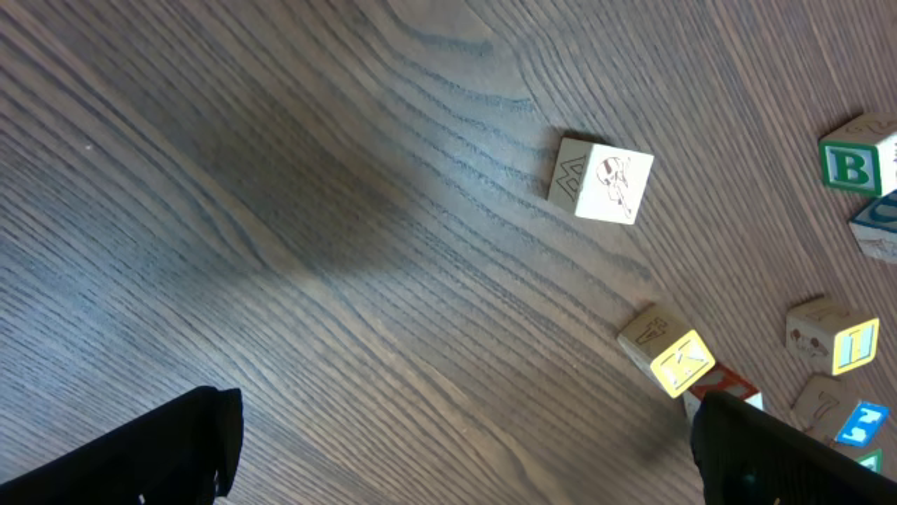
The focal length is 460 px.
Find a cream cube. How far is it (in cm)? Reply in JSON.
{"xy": [599, 181], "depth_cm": 19.0}
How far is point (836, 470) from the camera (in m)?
0.062
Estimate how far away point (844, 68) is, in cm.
23.3
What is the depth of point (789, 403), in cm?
30.8
